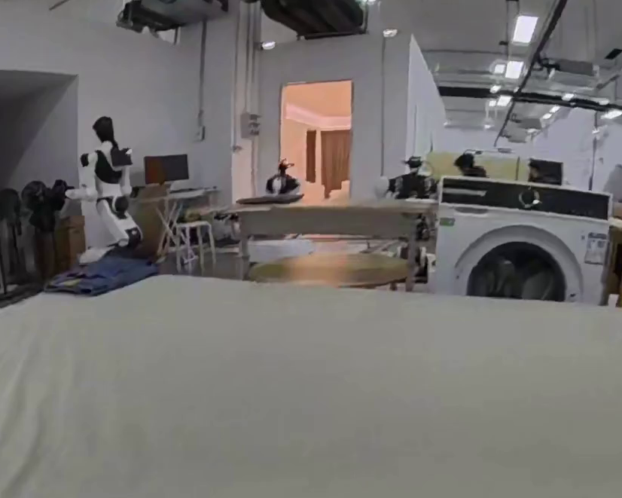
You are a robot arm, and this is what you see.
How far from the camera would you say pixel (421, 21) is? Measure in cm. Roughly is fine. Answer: 771 centimeters
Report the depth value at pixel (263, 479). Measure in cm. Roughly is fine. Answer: 33 centimeters
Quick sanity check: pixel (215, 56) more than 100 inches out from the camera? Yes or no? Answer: yes
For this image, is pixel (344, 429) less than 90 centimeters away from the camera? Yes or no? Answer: yes
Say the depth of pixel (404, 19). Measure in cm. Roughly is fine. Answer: 782 centimeters
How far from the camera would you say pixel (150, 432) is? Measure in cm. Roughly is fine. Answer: 41 centimeters
